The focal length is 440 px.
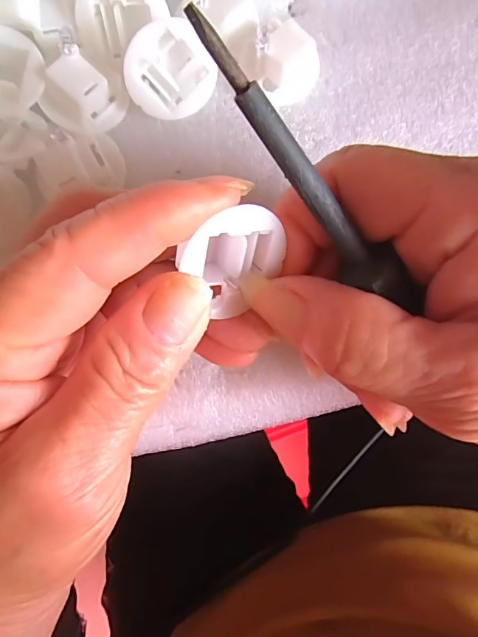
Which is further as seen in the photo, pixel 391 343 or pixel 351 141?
pixel 351 141

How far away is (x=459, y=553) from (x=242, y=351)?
239 mm

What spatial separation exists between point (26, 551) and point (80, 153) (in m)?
0.126

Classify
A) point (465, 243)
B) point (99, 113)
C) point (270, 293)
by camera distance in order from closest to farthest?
point (465, 243), point (270, 293), point (99, 113)

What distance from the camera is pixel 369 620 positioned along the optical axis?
0.757 ft

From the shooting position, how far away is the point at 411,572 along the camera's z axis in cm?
25.5

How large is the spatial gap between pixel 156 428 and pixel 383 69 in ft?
0.542

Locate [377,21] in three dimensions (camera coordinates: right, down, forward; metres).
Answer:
(0.055, -0.117, 0.173)

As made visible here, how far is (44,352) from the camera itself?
104 mm

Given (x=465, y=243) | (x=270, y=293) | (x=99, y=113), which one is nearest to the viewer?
(x=465, y=243)

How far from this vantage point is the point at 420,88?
170mm

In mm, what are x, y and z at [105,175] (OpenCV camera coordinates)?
(-49, -52, 160)

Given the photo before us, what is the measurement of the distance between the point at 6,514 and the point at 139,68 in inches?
5.62

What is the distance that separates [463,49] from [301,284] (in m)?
0.133

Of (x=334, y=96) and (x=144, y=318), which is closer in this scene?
(x=144, y=318)

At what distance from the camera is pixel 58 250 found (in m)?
0.094

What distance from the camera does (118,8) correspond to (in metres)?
0.154

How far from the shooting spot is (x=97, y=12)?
155 millimetres

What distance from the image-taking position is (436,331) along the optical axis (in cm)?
10.2

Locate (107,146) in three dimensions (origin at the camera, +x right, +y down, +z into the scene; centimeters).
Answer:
(-5.0, -6.5, 16.4)

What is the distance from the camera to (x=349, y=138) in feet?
0.554

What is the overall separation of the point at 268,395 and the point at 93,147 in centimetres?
11.3

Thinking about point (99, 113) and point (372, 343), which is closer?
point (372, 343)
